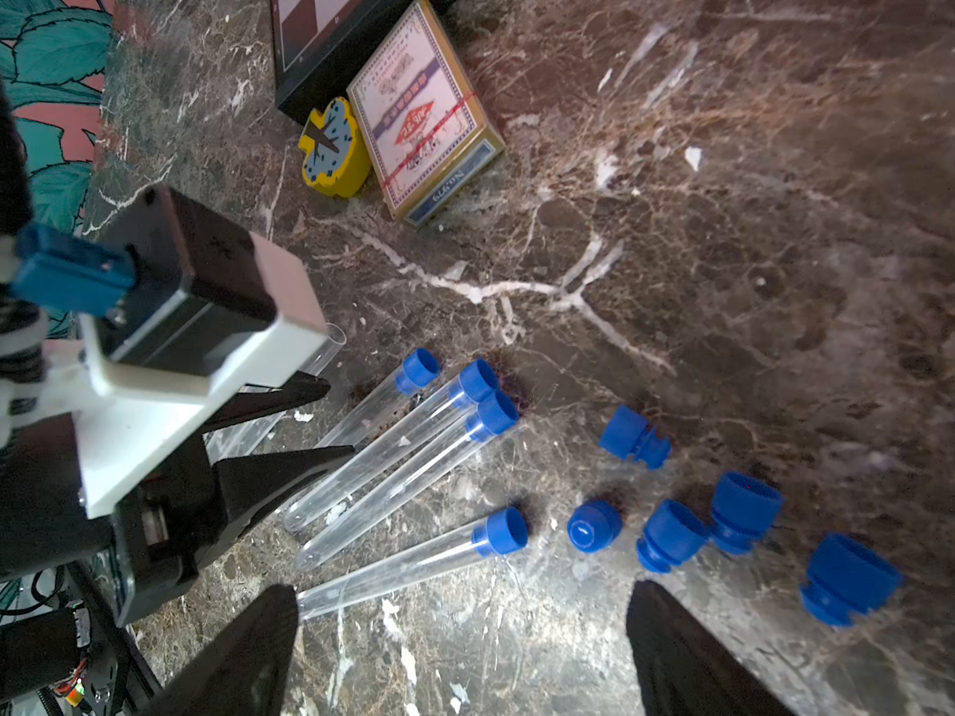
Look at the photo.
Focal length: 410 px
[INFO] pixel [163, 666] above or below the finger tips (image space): Below.
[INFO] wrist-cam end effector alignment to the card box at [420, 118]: Left by 1.9 centimeters and up by 10.3 centimeters.
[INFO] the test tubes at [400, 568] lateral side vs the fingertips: Left.
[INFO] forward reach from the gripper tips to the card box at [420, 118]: 16.1 centimeters.
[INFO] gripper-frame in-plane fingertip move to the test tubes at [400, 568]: Left by 2.8 centimeters and down by 8.3 centimeters.
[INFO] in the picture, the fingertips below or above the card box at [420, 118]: Below.
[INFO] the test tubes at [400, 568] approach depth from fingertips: 7.7 centimeters.
